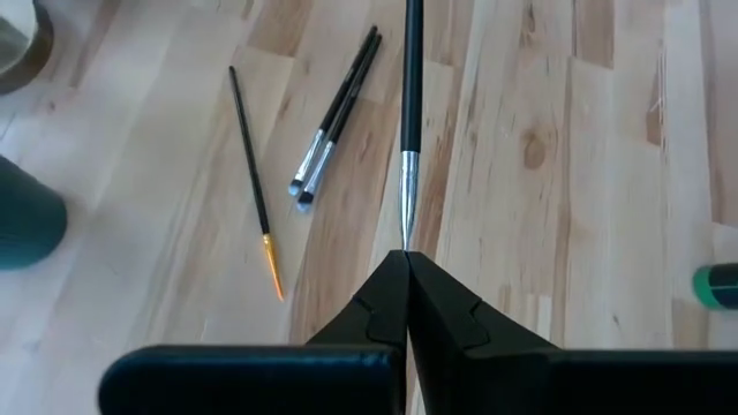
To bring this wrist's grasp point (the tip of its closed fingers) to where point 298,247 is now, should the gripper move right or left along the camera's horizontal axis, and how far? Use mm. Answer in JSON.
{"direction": "left", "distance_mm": 59}

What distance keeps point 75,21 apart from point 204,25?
8.9 centimetres

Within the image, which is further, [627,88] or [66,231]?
[627,88]

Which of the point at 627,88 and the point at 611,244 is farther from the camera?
the point at 627,88

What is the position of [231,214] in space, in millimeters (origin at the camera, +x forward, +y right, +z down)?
(247, -93, 3)

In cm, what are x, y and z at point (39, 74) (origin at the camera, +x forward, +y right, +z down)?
(25.4, -22.8, -9.3)

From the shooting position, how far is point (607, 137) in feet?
1.003

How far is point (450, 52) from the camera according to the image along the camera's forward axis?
30.7 cm

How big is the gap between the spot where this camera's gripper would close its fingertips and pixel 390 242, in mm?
148

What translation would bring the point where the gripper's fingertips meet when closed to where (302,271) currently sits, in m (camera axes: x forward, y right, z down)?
(0.134, -0.055, 0.021)

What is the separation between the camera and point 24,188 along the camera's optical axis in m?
0.194

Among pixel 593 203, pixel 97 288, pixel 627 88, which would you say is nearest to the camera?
pixel 97 288

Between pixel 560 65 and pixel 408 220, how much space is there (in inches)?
11.42

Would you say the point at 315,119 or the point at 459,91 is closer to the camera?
the point at 315,119

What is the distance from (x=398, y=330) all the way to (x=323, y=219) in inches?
7.70

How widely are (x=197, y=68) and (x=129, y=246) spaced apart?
13.4 cm

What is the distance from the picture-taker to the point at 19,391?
0.205m

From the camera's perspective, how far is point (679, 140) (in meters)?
0.315

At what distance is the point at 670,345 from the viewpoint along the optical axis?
26.6cm

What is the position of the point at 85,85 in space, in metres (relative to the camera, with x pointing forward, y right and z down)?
(0.256, -0.198, -0.086)

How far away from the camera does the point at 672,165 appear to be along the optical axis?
30.7 centimetres

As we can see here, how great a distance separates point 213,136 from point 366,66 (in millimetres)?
125

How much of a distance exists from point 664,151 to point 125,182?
1.360ft

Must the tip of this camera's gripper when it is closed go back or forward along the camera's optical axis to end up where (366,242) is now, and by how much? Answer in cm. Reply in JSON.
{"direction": "forward", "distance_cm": 14.6}

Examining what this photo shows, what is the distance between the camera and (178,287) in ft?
0.757

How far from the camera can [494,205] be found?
0.904ft

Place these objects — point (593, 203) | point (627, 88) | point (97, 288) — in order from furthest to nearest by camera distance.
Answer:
point (627, 88), point (593, 203), point (97, 288)
